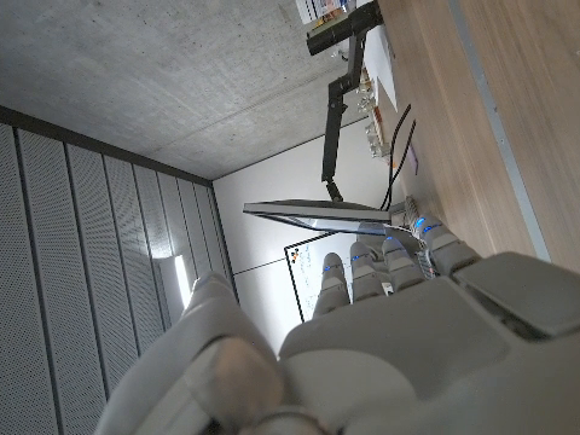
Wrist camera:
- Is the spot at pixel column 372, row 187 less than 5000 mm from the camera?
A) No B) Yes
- B) Yes
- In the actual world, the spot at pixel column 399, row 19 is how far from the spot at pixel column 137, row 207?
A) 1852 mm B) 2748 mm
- A) 1852 mm
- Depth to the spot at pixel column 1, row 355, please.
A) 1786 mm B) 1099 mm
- B) 1099 mm
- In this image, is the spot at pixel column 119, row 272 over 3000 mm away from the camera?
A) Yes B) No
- B) No
